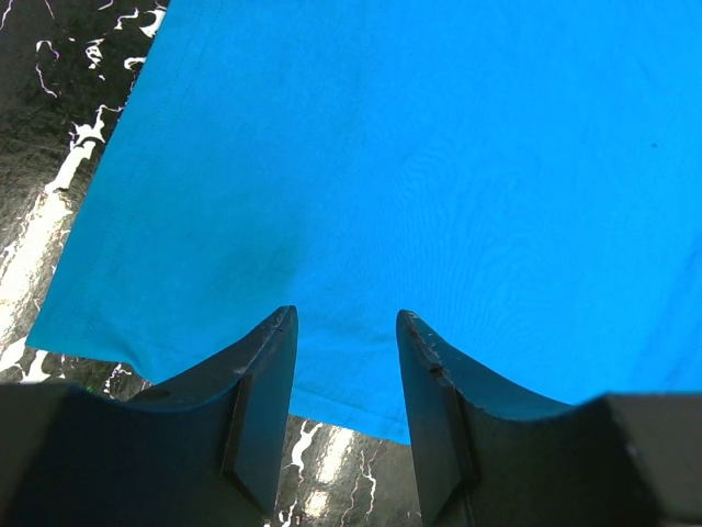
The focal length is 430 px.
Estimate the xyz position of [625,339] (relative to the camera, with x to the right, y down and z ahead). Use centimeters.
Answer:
(23.2, 6.1, 36.0)

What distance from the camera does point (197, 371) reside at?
0.089 meters

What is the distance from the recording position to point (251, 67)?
0.699 feet

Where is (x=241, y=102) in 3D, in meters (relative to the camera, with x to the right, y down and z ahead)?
(-0.055, -0.082, 0.213)

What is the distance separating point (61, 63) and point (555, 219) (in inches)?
12.17

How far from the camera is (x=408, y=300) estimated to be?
0.265 metres

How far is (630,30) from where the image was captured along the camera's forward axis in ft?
1.093

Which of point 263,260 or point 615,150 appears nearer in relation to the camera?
point 263,260

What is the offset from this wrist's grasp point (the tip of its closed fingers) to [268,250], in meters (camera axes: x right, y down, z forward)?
(-0.043, -0.028, 0.076)

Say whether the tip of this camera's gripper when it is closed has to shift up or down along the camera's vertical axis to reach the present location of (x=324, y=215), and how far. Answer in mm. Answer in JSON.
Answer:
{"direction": "up", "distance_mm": 48}

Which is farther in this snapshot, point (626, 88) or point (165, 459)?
point (626, 88)

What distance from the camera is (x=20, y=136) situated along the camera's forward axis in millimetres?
177

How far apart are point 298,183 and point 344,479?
0.176 metres

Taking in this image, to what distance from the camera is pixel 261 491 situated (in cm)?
10.0

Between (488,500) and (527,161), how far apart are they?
27.8 centimetres

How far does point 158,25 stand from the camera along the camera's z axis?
0.643 ft

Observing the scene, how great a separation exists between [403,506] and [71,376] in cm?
21.0

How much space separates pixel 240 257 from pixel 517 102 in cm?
21.3

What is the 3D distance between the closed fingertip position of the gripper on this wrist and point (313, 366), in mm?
101

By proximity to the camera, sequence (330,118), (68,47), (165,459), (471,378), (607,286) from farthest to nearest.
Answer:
(607,286) → (330,118) → (68,47) → (471,378) → (165,459)

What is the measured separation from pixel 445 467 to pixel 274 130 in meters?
0.188

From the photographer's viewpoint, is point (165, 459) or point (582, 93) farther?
point (582, 93)

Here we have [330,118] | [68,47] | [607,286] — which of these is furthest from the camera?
[607,286]

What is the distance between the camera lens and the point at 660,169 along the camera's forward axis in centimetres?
36.4

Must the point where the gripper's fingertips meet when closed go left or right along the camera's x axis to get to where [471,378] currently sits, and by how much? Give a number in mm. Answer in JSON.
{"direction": "right", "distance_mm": 26}

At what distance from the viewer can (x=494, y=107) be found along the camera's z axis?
0.281 meters

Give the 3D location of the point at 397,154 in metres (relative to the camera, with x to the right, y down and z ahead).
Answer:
(0.027, -0.067, 0.254)
